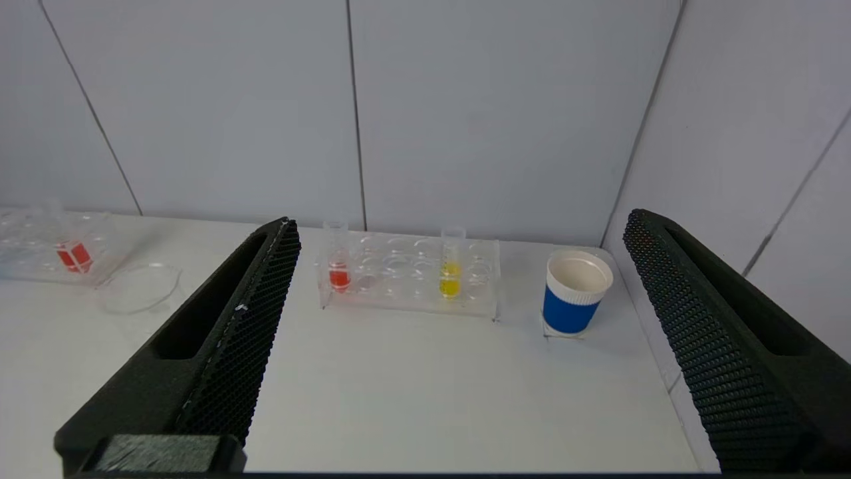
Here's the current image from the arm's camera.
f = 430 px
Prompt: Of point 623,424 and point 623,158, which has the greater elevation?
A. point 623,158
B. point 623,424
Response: A

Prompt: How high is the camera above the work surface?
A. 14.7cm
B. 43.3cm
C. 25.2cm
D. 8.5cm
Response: B

